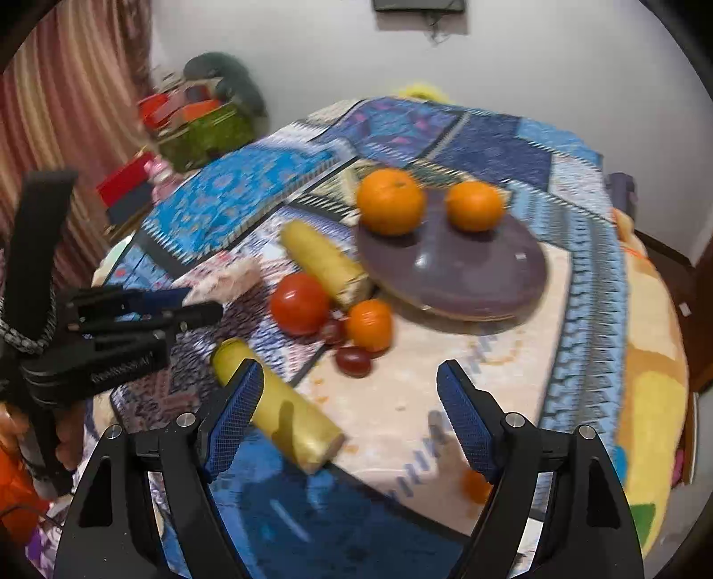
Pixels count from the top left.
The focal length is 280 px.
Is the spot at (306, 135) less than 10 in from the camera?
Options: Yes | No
No
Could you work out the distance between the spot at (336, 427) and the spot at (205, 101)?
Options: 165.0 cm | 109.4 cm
165.0 cm
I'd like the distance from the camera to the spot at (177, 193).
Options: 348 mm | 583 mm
348 mm
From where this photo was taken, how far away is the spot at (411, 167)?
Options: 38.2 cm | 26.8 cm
38.2 cm
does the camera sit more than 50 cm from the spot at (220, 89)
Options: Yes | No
Yes
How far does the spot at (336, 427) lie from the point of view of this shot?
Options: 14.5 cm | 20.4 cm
14.5 cm
